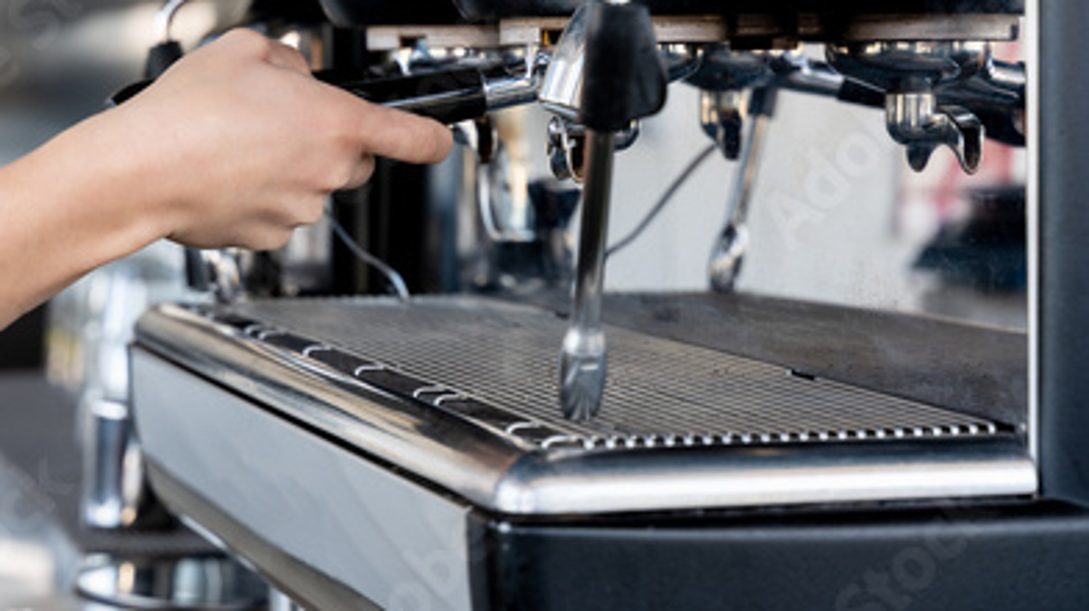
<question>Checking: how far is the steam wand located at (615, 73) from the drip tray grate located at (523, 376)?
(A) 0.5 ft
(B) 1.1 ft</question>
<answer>B</answer>
